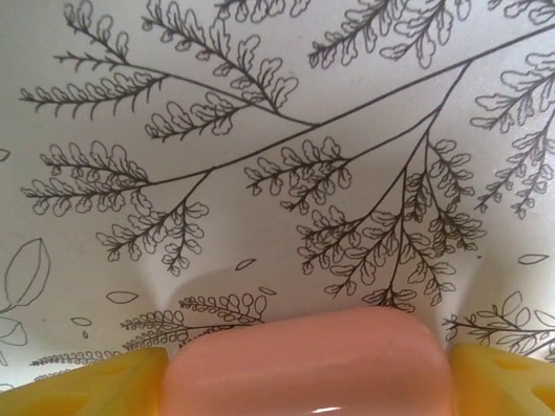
From the look of it, the glossy pink rounded charging case @ column 308, row 387 is 7.5 cm from the camera.
The depth of the spot at pixel column 247, row 137 is 7.4 cm.
The depth of the spot at pixel column 67, row 415 is 7.1 cm.
The image puts the spot at pixel column 529, row 343 at a depth of 8.8 cm.
